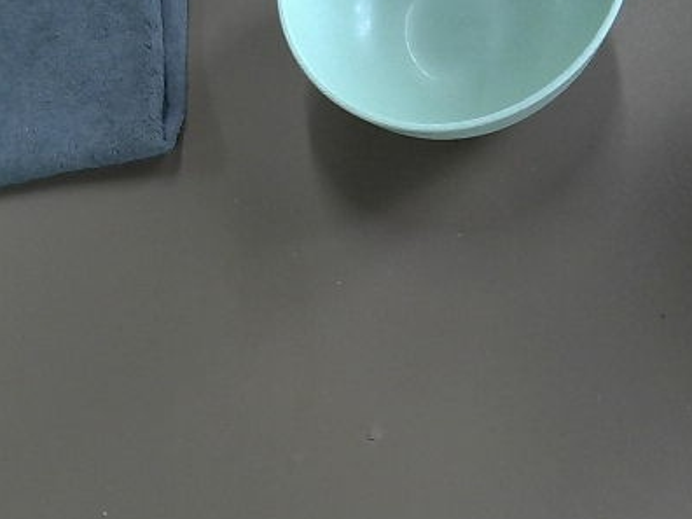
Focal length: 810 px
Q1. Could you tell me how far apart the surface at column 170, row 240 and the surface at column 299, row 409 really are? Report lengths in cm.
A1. approx. 10.2 cm

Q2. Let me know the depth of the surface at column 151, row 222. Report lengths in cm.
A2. approx. 38.6 cm

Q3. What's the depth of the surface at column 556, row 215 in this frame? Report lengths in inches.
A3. approx. 13.0 in

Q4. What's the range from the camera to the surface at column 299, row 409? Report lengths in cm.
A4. approx. 34.8 cm

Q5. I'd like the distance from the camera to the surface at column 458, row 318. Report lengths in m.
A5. approx. 0.334 m

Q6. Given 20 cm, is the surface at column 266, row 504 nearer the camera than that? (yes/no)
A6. no

